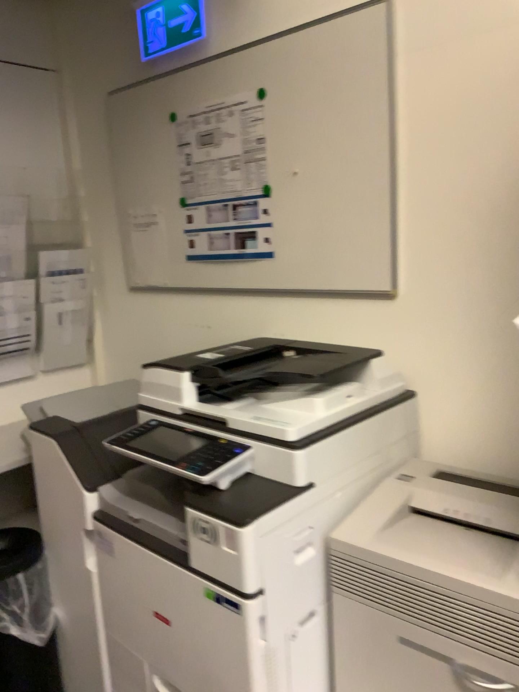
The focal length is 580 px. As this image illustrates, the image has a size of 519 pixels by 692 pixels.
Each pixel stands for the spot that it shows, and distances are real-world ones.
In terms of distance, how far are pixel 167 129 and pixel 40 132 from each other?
2.16ft

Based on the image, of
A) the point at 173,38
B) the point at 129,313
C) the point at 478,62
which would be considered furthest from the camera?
the point at 129,313

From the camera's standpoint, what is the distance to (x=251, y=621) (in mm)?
1140

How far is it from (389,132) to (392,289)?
408 mm

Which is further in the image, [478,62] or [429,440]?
[429,440]

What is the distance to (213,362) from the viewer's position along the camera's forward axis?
157cm

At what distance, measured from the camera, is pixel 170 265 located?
2.14m

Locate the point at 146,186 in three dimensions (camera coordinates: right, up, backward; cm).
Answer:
(-42, 56, -215)

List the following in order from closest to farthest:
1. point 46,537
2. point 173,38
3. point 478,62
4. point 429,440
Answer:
point 478,62 → point 429,440 → point 46,537 → point 173,38

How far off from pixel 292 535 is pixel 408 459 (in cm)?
51

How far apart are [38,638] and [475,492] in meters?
1.32

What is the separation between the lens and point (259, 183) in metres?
1.80

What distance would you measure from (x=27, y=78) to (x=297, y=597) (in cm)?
215

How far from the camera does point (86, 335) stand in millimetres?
2506

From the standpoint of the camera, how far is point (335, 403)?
1373mm

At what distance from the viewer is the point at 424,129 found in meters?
1.45

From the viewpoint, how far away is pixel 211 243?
198cm

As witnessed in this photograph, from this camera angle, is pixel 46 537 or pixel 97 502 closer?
pixel 97 502

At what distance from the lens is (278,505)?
1181 mm

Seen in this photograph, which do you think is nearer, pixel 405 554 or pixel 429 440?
pixel 405 554

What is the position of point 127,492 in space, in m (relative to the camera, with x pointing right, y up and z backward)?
(-0.34, -0.39, -1.49)

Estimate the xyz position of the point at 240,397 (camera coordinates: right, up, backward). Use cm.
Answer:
(-5, -15, -149)

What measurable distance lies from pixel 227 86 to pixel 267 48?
184 mm
